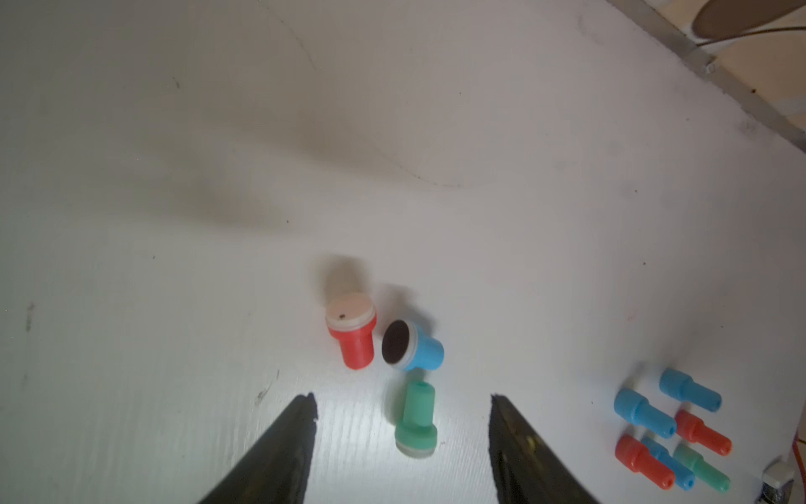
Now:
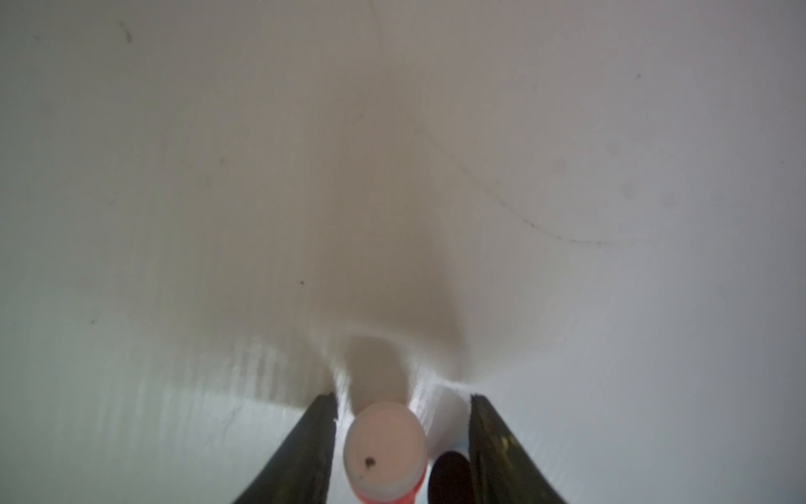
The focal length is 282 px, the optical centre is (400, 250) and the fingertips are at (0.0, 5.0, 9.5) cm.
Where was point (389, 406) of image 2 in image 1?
[350, 292]
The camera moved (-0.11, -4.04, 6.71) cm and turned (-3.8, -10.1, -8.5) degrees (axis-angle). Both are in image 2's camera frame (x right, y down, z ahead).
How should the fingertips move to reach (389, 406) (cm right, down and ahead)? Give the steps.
Match in image 1: (350, 292)
Lens distortion: small
Corrected for the turn = (350, 292) rotated by (3.8, 10.1, 8.5) degrees = (396, 269)
Parallax in y = 269 − 406 = -137 px
Pixels from centre = 269 − 250 = 19 px
Depth = (focal length × move down − pixels from centre × move ahead) / parallax = (282 × (-4.04) − 19 × 6.71) / (-137) = (-1139.28 − 127.49) / (-137) = -1266.77 / (-137) = 9.2 cm
Right of the camera ≈ -0.4 cm
Down from the camera ≈ 4.8 cm
Offset = (right, down, depth) − fingertips = (-0.4, 4.8, 9.2) − (0.0, 5.0, 9.5) = (-0.4, -0.2, -0.3) cm
Between the fingers? yes
